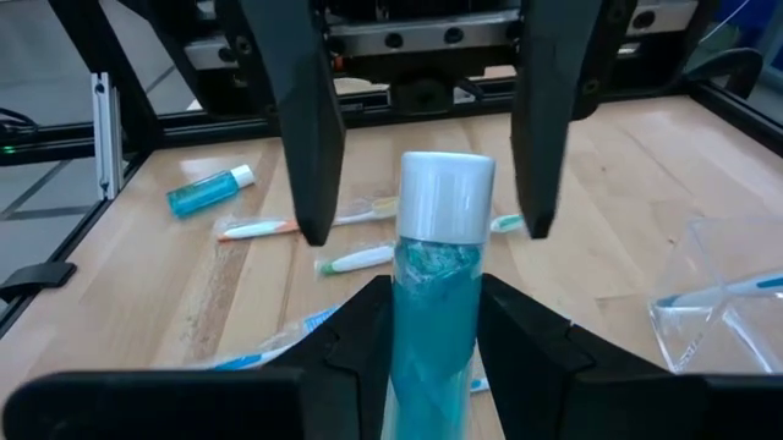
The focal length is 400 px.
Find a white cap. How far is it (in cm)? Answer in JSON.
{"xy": [447, 179], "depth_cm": 8.8}
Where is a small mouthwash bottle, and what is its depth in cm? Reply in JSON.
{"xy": [215, 188], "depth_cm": 42.2}
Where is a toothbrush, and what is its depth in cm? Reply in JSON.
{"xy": [382, 212], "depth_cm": 39.1}
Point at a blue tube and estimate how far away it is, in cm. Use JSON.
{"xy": [436, 267], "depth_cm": 8.9}
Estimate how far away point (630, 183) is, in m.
0.389
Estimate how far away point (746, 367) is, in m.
0.243
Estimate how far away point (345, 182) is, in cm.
43.4
